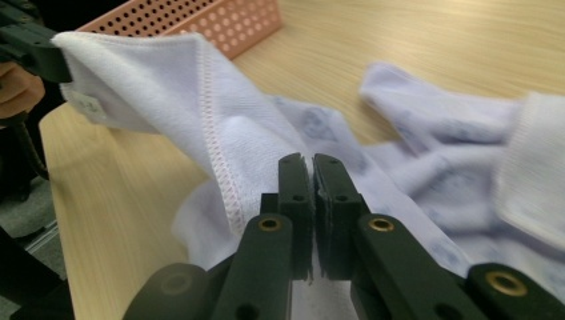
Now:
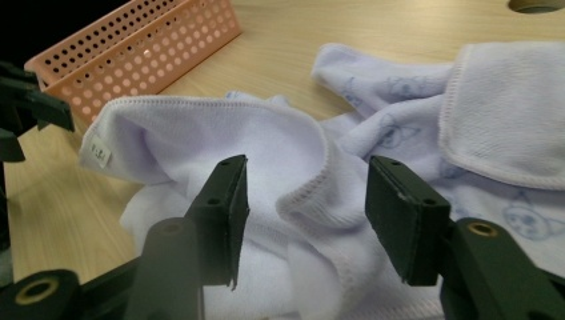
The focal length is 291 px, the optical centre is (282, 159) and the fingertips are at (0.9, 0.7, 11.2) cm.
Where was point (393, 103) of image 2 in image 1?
[447, 145]
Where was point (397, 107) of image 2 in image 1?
[453, 152]
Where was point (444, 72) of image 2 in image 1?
[502, 120]
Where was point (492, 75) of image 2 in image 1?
[556, 137]
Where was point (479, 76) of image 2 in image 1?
[543, 136]
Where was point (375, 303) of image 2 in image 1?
out of view
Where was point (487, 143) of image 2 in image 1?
[541, 204]
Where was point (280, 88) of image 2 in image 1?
[323, 99]
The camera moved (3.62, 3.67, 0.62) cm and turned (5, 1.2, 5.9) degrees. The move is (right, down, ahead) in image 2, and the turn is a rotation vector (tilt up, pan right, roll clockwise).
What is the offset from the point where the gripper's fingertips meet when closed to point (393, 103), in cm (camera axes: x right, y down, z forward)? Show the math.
In image 1: (447, 145)
Lens distortion: small
With the camera's turn undone = (447, 145) rotated by (-5, -1.2, -5.9) degrees = (438, 154)
Shift in y = 154 - 103 = 51 px
Pixels from centre = 154 - 159 = -5 px
Depth = (focal length * move down - pixels from centre * move ahead) / shift = (291 * 3.67 - (-5) * 0.62) / 51 = (1067.97 - (-3.1)) / 51 = 1071.07 / 51 = 21.0 cm
Right of the camera = (x - centre x) * depth / focal length = (393 - 282) * 21.0 / 291 = 8.0 cm
Down from the camera = (y - centre y) * depth / focal length = (103 - 159) * 21.0 / 291 = -4.0 cm
From the fingertips = (right, down, depth) - fingertips = (8.0, -4.0, 21.0) - (0.9, 0.7, 11.2) = (7.1, -4.7, 9.8) cm
Between the fingers? no
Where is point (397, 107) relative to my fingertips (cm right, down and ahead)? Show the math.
In image 1: (453, 152)
Lens distortion: small
With the camera's turn undone = (453, 152) rotated by (-5, -1.2, -5.9) degrees = (444, 160)
Shift in y = 160 - 107 = 53 px
Pixels from centre = 160 - 159 = 1 px
Depth = (focal length * move down - pixels from centre * move ahead) / shift = (291 * 3.67 - 1 * 0.62) / 53 = (1067.97 - 0.62) / 53 = 1067.35 / 53 = 20.1 cm
Right of the camera = (x - centre x) * depth / focal length = (397 - 282) * 20.1 / 291 = 7.9 cm
Down from the camera = (y - centre y) * depth / focal length = (107 - 159) * 20.1 / 291 = -3.6 cm
From the fingertips = (right, down, depth) - fingertips = (7.9, -3.6, 20.1) - (0.9, 0.7, 11.2) = (7.0, -4.3, 8.9) cm
Between the fingers? no
